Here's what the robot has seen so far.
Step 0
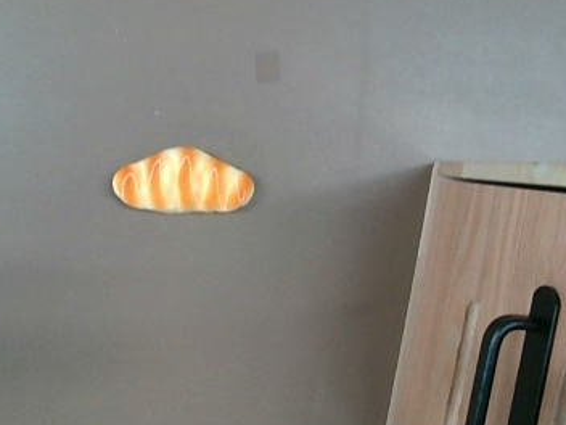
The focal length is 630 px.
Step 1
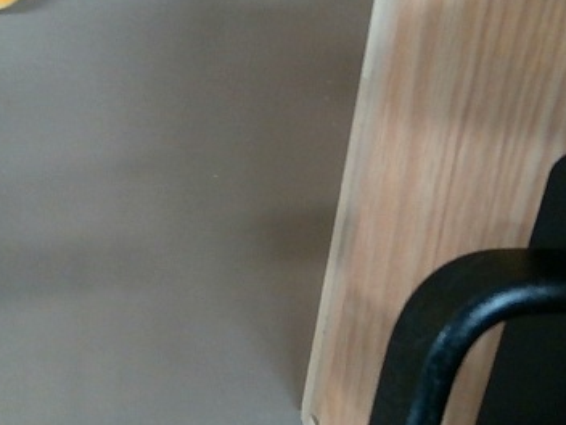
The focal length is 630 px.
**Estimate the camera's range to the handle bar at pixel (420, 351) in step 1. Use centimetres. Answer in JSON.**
{"answer_cm": 11.9}

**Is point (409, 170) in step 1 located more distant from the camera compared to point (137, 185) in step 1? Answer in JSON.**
{"answer": false}

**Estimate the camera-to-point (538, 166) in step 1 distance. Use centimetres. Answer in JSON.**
{"answer_cm": 14.9}

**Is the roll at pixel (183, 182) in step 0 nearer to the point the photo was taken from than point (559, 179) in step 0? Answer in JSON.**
{"answer": false}

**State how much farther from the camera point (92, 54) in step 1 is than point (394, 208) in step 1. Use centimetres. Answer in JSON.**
{"answer_cm": 11.6}

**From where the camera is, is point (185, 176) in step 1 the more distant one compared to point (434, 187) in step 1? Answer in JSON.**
{"answer": true}

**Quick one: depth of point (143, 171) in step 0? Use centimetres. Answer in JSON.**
{"answer_cm": 58.6}

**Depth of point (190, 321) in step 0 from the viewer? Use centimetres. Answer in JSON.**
{"answer_cm": 63.3}

